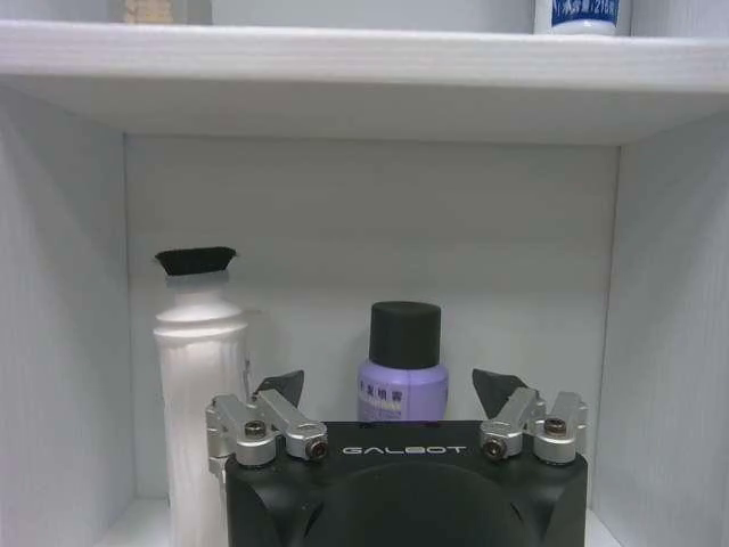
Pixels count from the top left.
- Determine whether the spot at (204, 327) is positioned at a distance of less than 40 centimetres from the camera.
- yes
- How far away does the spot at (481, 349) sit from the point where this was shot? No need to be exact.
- about 25 centimetres
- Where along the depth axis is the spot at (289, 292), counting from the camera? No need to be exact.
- about 25 centimetres
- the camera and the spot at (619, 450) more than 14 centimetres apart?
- yes
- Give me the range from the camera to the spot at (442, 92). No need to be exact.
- about 16 centimetres
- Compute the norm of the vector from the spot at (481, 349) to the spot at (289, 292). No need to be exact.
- about 11 centimetres
